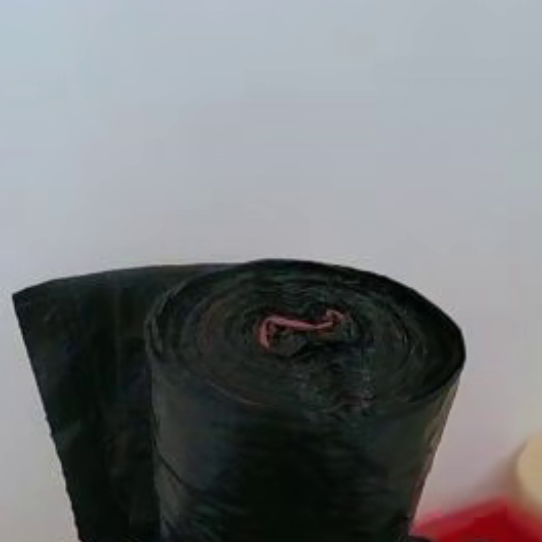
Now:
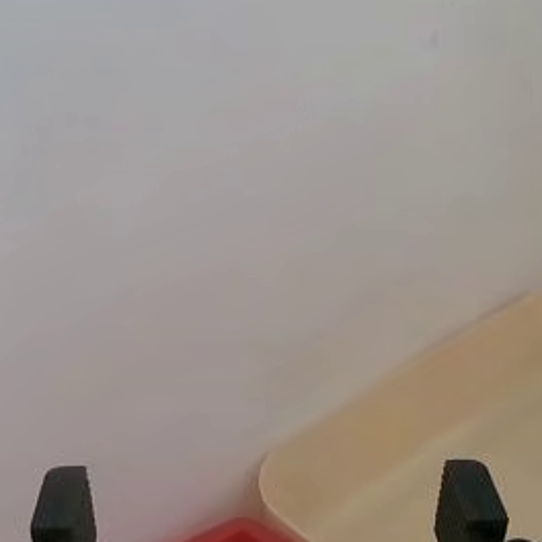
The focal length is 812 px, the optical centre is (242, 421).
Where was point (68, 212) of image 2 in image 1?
[379, 183]
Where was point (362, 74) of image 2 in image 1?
out of view
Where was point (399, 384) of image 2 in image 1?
out of view
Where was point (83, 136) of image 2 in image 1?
[400, 112]
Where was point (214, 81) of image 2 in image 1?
[522, 64]
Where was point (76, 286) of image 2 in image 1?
[377, 254]
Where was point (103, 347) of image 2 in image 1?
hidden
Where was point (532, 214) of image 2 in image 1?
out of view
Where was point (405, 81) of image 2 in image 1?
out of view
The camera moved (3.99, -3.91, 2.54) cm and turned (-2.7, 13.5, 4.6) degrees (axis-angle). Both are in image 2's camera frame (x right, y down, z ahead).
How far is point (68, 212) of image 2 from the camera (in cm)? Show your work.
Match in image 1: (379, 183)
Lens distortion: small
Without the rotation = (379, 183) rotated by (2.7, -13.5, -4.6) degrees = (166, 140)
Disparity in x = 166 − 68 = 98 px
Pixels from centre = 166 − 242 = -76 px
Depth = (focal length × move right − pixels from centre × move ahead) ÷ disparity = (812 × 3.99 − (-76) × 2.54) ÷ 98 = (3239.88 − (-193.04)) ÷ 98 = 3432.92 ÷ 98 = 35.0 cm
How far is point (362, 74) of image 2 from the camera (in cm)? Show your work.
Match in image 1: out of view, so can't triangulate
Estimated depth ≈ 42.2 cm
